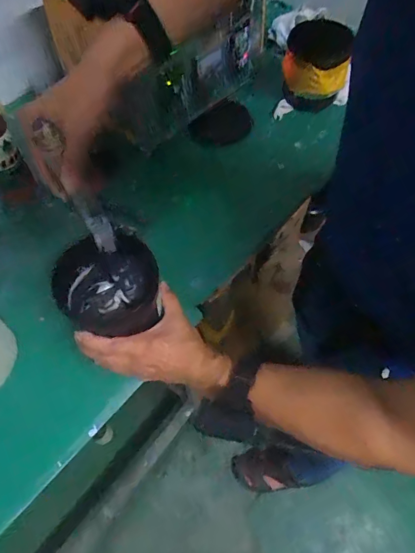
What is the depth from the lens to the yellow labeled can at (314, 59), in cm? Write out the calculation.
Opposite edges: (319, 18), (319, 111)
True size across the line of sight ≈ 18.7 cm
Size in the image = 111 - 18 = 93 px
Focal length ≈ 380 px
Depth = focal length × true size / size in the image = 380 × 18.7 / 93 = 76.4 cm
